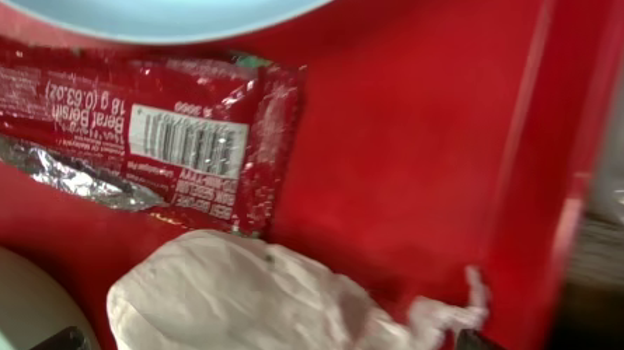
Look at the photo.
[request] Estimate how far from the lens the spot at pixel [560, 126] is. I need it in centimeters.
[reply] Maybe 12.8 cm.
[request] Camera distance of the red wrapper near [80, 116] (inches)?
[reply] The red wrapper near [80, 116] sits about 4.8 in away.
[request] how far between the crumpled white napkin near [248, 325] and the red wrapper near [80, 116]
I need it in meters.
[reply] Roughly 0.073 m in a straight line.
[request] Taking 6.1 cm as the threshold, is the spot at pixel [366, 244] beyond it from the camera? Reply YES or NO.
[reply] YES
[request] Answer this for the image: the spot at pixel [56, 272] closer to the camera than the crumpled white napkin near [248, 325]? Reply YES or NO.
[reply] NO
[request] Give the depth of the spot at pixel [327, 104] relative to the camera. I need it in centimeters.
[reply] 13.7 cm or so.
